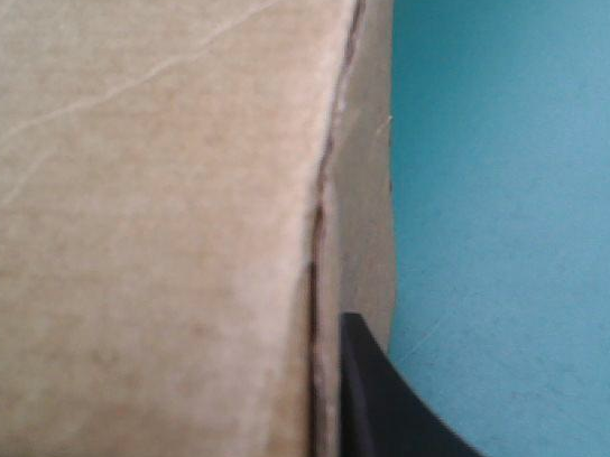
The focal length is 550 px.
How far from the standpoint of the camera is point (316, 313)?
86 mm

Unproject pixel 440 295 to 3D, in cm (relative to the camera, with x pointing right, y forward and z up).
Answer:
(5.8, 23.8, -2.9)

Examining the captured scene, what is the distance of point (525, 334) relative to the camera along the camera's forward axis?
22.6 centimetres

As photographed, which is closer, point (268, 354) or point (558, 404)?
point (268, 354)

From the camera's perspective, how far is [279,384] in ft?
0.239

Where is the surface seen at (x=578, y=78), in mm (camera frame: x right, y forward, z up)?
(136, 275, 75)

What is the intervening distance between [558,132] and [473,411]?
0.138m

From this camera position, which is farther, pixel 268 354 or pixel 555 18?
pixel 555 18

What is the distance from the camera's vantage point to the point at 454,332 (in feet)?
0.757

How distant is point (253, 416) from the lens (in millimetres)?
70

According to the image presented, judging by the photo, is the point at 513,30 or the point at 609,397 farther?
the point at 513,30

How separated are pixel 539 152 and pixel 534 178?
15 millimetres

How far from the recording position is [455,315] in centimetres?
23.4

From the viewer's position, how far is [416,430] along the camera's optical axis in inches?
3.05

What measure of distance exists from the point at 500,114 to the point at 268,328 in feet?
0.762

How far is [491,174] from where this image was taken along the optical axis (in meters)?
0.260

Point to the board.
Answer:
(146, 192)

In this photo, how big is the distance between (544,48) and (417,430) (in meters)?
0.265
